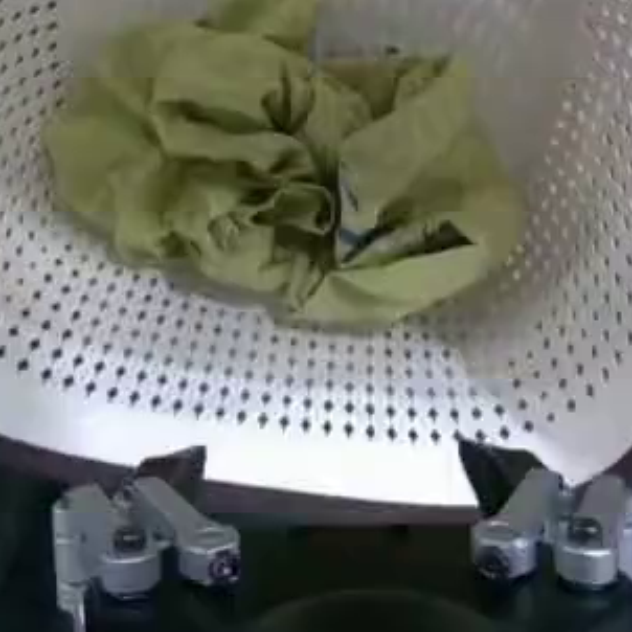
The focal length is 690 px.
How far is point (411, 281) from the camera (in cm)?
41.9
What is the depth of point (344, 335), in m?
0.486
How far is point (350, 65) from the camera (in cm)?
47.0
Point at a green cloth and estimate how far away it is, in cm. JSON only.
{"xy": [287, 172], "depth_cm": 43.8}
